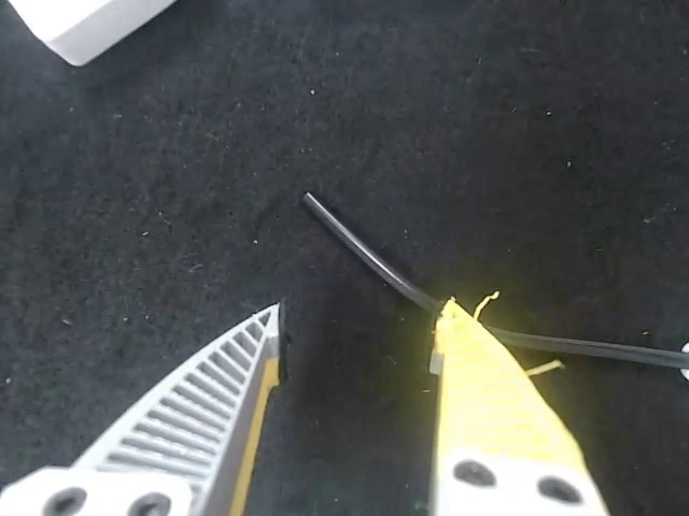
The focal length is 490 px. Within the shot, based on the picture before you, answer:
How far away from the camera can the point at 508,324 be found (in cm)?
15.3

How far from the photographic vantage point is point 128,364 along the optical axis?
146 mm

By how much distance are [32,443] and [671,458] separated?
19.4 cm

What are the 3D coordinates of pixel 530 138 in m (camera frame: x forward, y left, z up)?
(0.157, -0.063, 0.036)

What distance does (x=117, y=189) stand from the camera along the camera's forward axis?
149mm

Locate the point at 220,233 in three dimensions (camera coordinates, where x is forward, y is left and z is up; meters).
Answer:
(0.150, 0.034, 0.005)

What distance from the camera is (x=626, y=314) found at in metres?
0.155

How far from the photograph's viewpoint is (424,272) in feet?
0.500

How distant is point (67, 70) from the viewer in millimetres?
151

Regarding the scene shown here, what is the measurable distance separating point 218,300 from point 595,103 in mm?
136

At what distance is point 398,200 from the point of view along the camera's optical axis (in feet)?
0.503

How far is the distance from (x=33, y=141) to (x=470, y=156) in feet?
0.442

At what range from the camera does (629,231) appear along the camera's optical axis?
0.157 meters

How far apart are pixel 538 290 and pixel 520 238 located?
0.017m

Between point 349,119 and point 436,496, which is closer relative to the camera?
point 436,496

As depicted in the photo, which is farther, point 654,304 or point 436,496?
point 654,304
